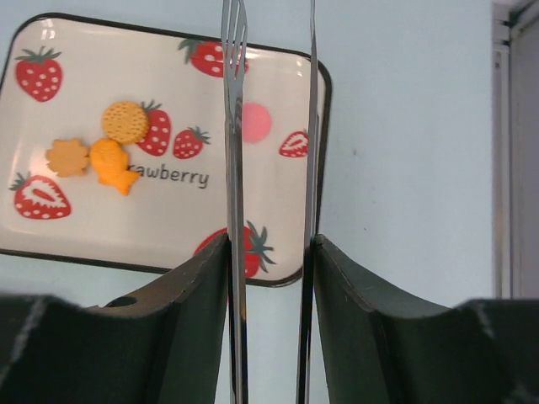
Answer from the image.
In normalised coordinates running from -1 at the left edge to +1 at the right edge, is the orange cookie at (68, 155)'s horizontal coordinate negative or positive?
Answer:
negative
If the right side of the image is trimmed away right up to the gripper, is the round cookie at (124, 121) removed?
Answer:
no
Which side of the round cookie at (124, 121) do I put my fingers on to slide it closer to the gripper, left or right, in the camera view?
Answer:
left
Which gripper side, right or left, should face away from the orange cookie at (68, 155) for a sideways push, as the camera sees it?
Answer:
right
